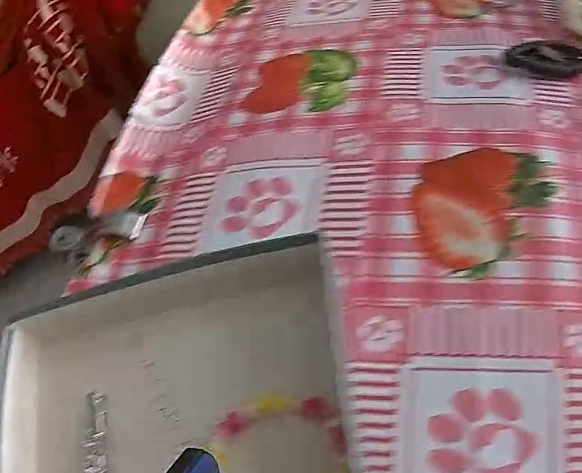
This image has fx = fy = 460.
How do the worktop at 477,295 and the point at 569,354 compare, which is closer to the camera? point at 569,354
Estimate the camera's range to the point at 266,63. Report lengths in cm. 36
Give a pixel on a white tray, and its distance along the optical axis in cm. 35,348, 26 centimeters
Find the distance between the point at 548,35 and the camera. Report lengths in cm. 30
